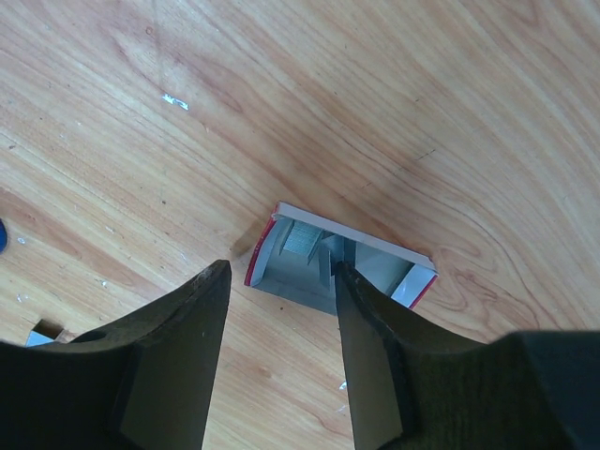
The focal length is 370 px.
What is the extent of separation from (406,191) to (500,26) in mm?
57

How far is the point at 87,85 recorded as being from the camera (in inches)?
4.86

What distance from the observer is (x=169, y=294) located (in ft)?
0.342

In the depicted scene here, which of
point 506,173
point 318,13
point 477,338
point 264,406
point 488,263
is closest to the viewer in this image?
point 318,13

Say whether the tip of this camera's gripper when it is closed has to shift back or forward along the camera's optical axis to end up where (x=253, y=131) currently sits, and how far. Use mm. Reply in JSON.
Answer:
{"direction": "back", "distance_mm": 22}

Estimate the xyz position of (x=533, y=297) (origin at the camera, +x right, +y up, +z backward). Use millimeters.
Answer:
(101, -32, -154)

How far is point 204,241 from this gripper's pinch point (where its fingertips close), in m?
0.035

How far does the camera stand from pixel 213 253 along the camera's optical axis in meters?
0.157

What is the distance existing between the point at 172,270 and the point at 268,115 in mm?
84

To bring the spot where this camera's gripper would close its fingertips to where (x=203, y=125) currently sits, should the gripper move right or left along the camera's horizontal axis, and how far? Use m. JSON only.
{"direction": "left", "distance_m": 0.026}

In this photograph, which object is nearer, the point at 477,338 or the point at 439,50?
the point at 439,50

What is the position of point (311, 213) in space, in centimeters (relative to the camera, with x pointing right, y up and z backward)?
(0.6, 0.4, -14.1)

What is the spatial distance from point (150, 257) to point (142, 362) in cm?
10.2

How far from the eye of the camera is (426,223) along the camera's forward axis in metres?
0.140

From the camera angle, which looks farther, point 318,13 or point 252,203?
point 252,203

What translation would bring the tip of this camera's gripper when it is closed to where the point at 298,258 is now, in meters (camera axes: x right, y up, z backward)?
(0.007, 0.005, -0.001)

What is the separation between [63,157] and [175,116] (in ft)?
0.166

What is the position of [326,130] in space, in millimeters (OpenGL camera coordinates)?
(10, 31, -124)

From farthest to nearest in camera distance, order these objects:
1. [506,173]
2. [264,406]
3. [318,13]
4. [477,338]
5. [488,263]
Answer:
[264,406] → [477,338] → [488,263] → [506,173] → [318,13]

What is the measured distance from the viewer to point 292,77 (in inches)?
4.57

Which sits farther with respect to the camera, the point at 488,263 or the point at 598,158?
the point at 488,263

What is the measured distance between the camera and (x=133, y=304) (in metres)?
0.178

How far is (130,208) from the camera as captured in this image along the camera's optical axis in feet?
0.486

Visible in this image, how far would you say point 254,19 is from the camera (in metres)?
0.108

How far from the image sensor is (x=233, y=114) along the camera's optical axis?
0.408ft

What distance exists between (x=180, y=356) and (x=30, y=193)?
11.2cm
